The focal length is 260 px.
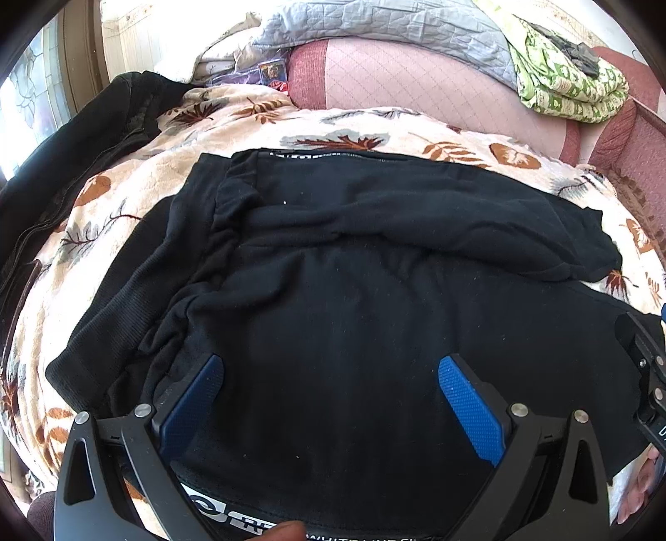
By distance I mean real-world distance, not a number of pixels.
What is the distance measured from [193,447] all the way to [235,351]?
0.179 feet

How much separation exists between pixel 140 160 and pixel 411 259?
416 mm

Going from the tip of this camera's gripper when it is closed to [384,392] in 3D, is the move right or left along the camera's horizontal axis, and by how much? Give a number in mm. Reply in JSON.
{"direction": "right", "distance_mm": 25}

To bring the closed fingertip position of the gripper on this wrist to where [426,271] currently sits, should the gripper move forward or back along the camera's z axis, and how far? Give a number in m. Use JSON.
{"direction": "forward", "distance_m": 0.030}

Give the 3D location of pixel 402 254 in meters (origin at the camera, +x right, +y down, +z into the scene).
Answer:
(0.048, -0.017, 0.168)

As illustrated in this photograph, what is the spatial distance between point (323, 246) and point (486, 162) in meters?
0.294

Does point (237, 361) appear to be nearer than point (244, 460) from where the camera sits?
No

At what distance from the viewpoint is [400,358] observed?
0.123 metres

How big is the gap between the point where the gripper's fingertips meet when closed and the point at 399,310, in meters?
0.044

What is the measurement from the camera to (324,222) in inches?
6.73

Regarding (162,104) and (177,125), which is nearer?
(177,125)

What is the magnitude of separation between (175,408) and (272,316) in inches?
3.01

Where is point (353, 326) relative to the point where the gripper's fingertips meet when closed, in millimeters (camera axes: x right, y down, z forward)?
(12, -9, 3)

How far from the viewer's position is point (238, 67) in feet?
1.388

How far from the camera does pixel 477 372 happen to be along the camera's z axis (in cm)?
11.7

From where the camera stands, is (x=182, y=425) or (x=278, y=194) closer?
(x=182, y=425)

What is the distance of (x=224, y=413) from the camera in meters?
0.099

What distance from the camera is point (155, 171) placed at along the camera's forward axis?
217 mm

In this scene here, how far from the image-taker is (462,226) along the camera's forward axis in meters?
0.156

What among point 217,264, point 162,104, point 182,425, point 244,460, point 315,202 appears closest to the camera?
point 182,425

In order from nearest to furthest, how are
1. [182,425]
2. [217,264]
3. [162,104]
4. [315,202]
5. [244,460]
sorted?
[182,425] → [244,460] → [217,264] → [315,202] → [162,104]

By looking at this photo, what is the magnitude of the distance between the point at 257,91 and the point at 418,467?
0.643 meters

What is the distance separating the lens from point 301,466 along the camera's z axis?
3.46 inches

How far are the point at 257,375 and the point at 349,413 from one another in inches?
1.84

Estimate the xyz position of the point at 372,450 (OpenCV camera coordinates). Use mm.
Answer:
(18, 75, 93)

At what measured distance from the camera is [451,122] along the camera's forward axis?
1.473ft

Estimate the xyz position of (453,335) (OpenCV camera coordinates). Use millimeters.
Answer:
(70, 32, 132)
